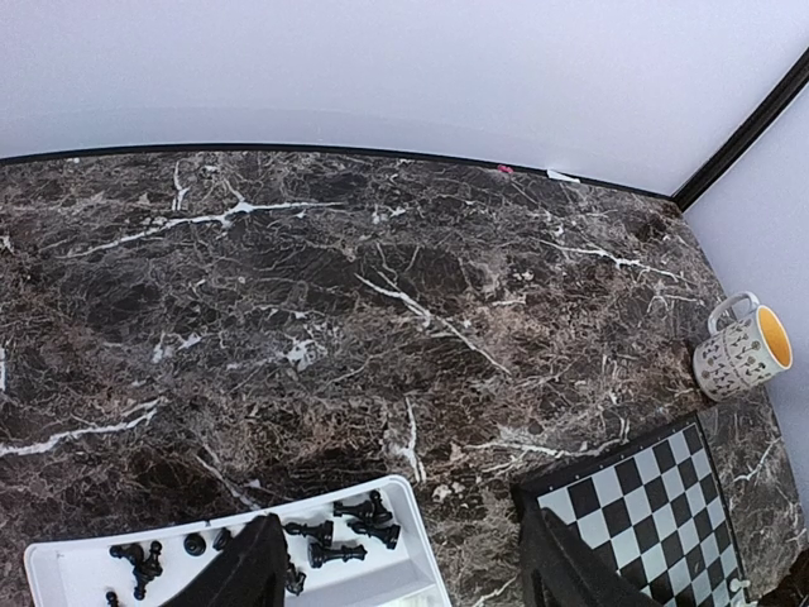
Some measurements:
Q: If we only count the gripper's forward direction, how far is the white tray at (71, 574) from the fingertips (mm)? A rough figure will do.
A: 45 millimeters
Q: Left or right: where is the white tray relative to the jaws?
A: left
